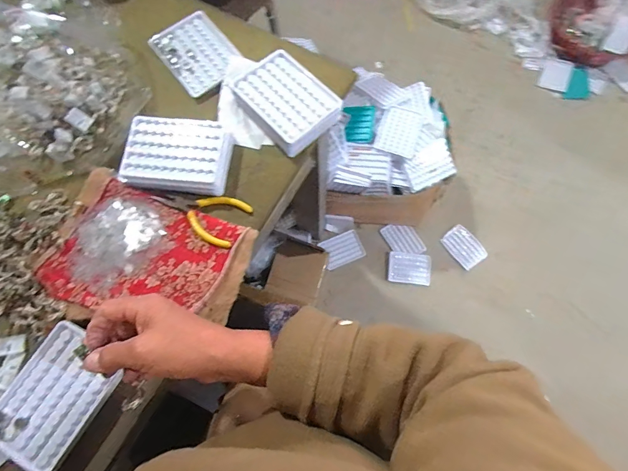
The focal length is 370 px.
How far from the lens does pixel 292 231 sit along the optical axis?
1163 millimetres

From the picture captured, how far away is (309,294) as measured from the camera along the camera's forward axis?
97.3 centimetres

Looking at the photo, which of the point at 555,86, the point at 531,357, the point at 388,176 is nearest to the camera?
the point at 388,176

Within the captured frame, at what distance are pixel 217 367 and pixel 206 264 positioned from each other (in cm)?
17.1

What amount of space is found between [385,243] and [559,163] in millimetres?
670

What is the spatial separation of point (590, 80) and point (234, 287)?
60.84 inches

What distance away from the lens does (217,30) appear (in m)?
0.540

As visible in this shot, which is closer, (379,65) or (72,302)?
(72,302)

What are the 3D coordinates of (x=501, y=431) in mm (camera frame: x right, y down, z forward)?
(106, 110, 211)

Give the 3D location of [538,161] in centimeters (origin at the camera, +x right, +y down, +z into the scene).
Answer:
(77.0, -25.3, 125.6)

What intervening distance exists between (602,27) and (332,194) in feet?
4.051

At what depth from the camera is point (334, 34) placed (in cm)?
132.0

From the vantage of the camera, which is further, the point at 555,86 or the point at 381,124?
the point at 555,86

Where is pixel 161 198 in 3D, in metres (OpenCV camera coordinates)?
(-0.192, -0.048, 0.465)

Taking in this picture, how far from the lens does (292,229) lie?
1166 millimetres

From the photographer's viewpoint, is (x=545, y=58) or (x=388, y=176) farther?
(x=545, y=58)

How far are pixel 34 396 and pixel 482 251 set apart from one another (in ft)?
3.747

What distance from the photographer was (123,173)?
1.486 ft

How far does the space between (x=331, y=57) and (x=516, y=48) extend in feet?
2.254

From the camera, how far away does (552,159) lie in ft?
4.108

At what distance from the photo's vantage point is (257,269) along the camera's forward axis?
0.966 meters

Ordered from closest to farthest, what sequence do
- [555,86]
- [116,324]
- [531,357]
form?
[116,324] → [531,357] → [555,86]

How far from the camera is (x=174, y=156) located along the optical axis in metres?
0.467
